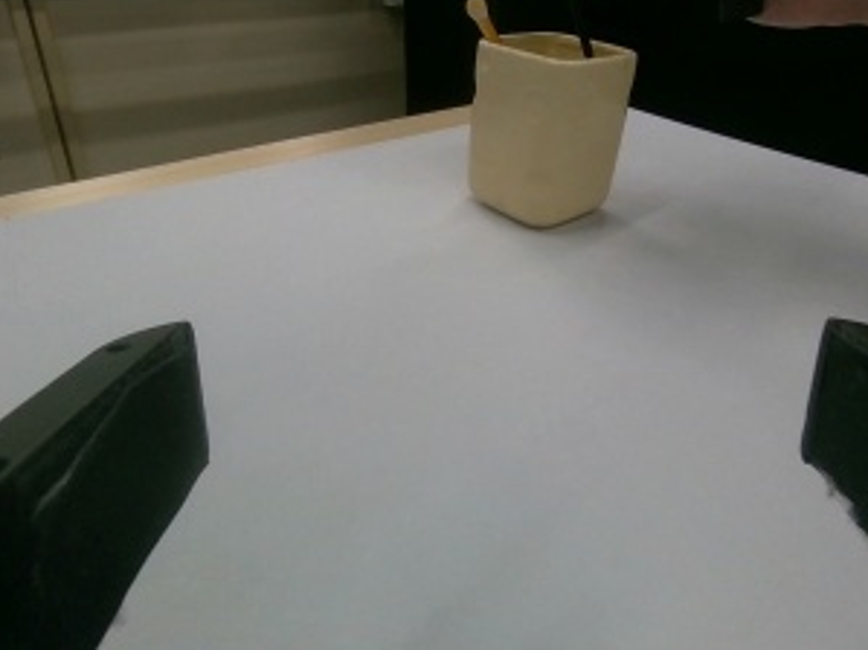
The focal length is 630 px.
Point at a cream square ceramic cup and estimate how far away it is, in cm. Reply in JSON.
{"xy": [550, 105], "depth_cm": 37.3}
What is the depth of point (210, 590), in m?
0.192
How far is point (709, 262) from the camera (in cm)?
40.0
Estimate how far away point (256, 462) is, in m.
0.237
